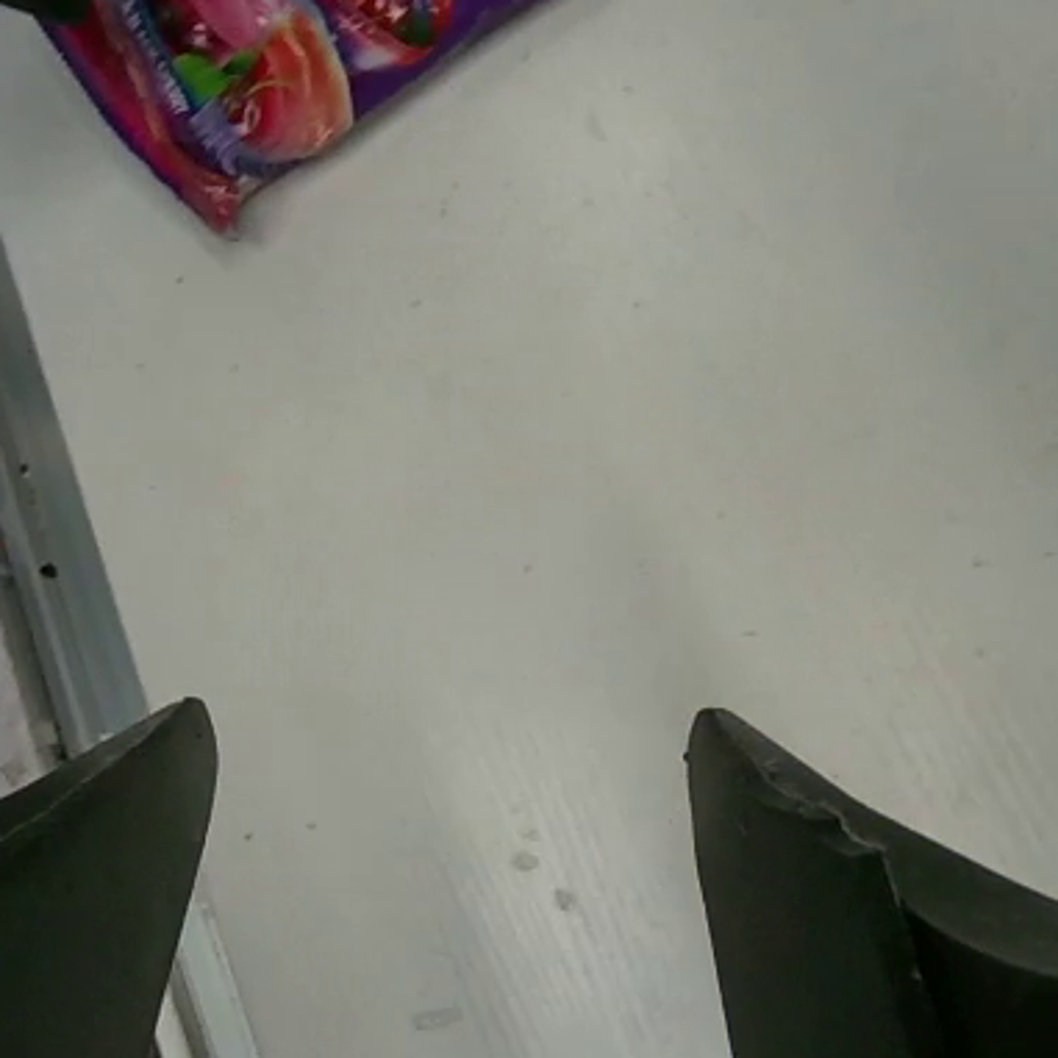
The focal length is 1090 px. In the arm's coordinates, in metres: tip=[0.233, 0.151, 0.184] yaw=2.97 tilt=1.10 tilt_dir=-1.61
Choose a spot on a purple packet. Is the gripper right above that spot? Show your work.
Purple packet: pixel (231, 48)
Going straight down, the gripper lands at: (624, 781)
Gap right in the image ≈ -0.121 m
Gap up in the image ≈ 0.237 m
Image right, in the arm's axes = (cos(yaw), sin(yaw)) = (cos(2.97), sin(2.97)) = (-0.985, 0.171)
Image up, in the arm's axes = (-sin(yaw), cos(yaw)) = (-0.171, -0.985)
Move = gap right * image right + gap up * image up = -0.121 * (-0.985, 0.171) + 0.237 * (-0.171, -0.985) = (0.079, -0.254) m
New position = tip + move = (0.233, 0.151) + (0.079, -0.254) = (0.312, -0.103) m
Length of the move = sqrt(0.079^2 + (-0.254)^2) = 0.266 m
Lined up (within 0.02 m)? 0.266 >= 0.02, so no
